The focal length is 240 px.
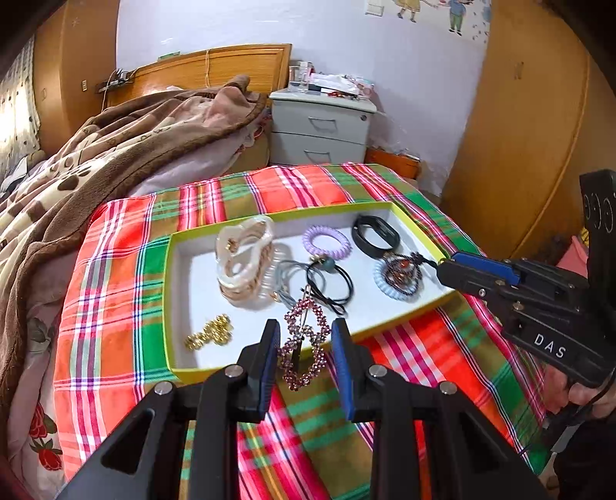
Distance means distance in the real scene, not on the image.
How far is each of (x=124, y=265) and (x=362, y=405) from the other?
11.08 inches

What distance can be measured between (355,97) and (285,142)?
0.354m

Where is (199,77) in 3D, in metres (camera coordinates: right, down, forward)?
(-0.606, -1.080, 0.944)

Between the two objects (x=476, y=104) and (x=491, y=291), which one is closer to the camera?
(x=491, y=291)

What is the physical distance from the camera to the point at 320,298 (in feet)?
0.676

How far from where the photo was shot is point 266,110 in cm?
77.8

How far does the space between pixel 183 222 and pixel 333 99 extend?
76.3 cm

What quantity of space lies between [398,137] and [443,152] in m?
0.345

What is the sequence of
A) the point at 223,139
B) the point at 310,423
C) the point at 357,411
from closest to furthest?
the point at 357,411 < the point at 310,423 < the point at 223,139

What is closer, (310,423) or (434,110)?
(310,423)

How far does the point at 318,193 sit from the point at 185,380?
0.978 ft

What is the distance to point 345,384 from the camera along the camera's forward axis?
77 millimetres

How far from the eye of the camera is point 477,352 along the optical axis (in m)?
0.189

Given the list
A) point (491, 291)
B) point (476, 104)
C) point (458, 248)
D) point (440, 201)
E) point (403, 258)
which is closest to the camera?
point (491, 291)

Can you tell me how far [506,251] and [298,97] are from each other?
1000 millimetres

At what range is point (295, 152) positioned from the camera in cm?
88.0

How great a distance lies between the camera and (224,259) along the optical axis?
198 millimetres

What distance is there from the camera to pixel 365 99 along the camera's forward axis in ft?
2.704

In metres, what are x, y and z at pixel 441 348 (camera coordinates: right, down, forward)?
(0.133, 0.082, 0.193)

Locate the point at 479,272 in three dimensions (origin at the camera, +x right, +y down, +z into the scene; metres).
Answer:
(0.111, 0.005, 0.121)

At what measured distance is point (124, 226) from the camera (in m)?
0.256

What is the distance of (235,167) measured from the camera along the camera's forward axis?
707 millimetres

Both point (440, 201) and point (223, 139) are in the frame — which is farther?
point (440, 201)
